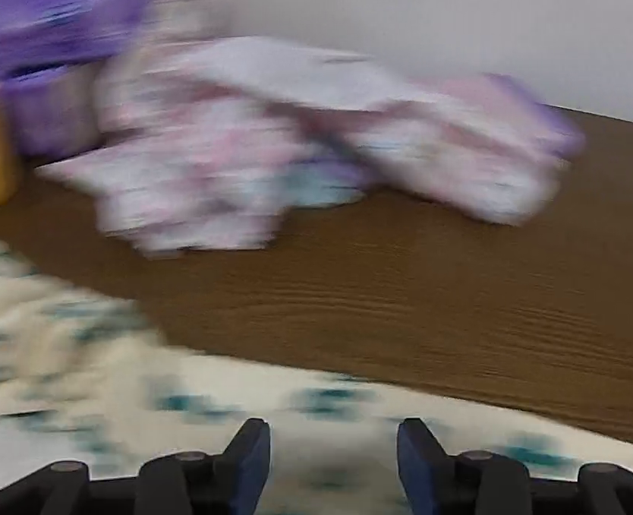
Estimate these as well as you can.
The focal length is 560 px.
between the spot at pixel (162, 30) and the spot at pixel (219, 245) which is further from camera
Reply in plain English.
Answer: In this photo, of the spot at pixel (162, 30) and the spot at pixel (219, 245), the more distant one is the spot at pixel (162, 30).
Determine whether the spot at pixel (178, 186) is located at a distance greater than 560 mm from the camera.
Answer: No.
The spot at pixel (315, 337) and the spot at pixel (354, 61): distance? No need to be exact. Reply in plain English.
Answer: The distance of the spot at pixel (315, 337) from the spot at pixel (354, 61) is about 177 mm.
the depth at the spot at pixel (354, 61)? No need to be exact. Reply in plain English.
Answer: The spot at pixel (354, 61) sits 332 mm from the camera.
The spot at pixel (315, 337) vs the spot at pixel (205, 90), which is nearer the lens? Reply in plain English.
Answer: Of the spot at pixel (315, 337) and the spot at pixel (205, 90), the shallower in depth is the spot at pixel (315, 337).
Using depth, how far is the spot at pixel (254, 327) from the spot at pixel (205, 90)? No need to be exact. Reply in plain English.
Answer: A straight line from the spot at pixel (254, 327) to the spot at pixel (205, 90) would be 139 mm long.
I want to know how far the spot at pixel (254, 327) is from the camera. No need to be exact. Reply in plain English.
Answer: The photo places the spot at pixel (254, 327) at a depth of 257 mm.
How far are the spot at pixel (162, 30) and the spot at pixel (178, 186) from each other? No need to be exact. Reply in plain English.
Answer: The spot at pixel (162, 30) and the spot at pixel (178, 186) are 142 mm apart.
